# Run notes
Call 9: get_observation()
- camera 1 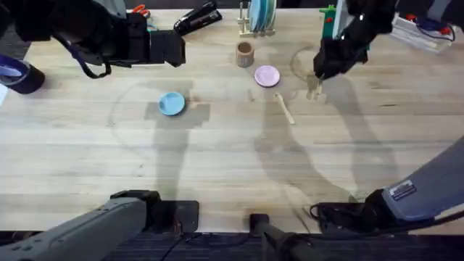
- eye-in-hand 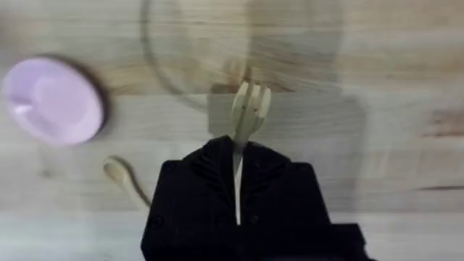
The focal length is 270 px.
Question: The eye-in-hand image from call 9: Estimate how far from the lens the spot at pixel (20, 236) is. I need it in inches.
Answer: Roughly 13 inches.

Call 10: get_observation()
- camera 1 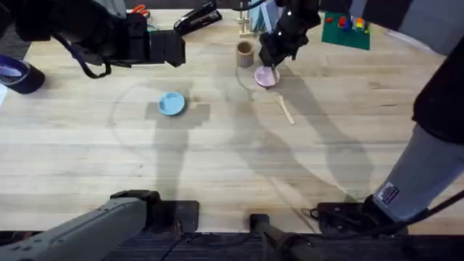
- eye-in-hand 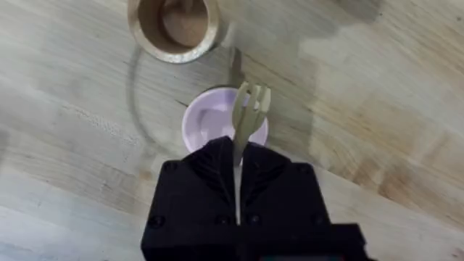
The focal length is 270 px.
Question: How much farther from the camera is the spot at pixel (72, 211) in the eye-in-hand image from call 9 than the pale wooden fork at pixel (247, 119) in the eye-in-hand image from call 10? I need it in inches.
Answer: 4 inches.

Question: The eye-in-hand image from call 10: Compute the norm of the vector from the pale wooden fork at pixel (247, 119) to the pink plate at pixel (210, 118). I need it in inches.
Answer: Roughly 2 inches.

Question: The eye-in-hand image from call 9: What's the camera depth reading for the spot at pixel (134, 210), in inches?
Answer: Roughly 12 inches.

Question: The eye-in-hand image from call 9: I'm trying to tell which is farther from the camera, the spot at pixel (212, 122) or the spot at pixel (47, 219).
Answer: The spot at pixel (47, 219).

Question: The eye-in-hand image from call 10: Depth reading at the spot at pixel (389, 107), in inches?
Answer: Roughly 10 inches.

